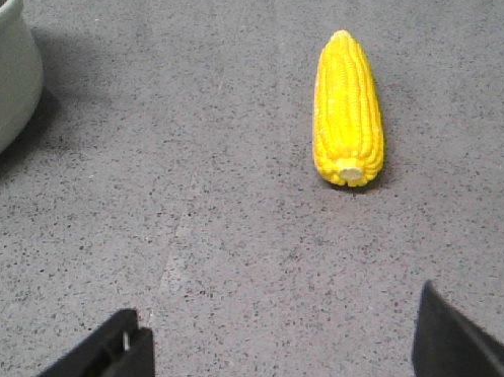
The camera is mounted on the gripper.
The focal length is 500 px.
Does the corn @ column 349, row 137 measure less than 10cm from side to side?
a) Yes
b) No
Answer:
a
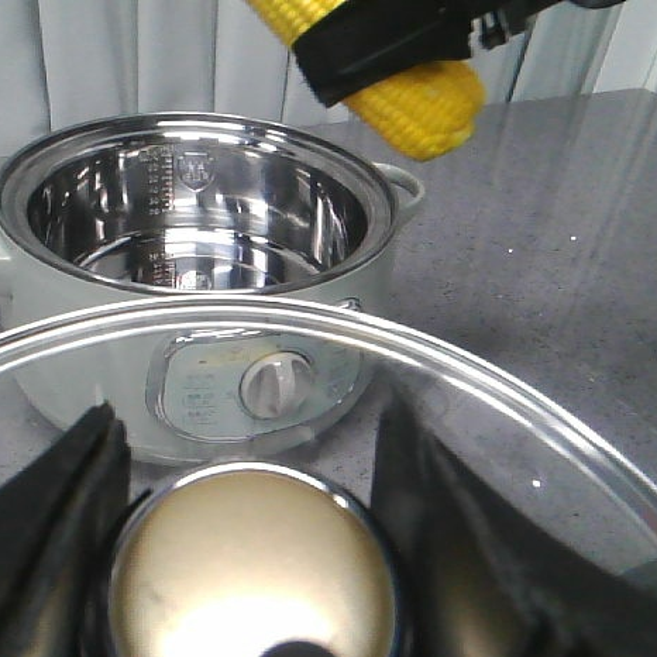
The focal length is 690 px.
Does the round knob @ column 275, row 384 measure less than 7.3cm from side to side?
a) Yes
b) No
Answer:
a
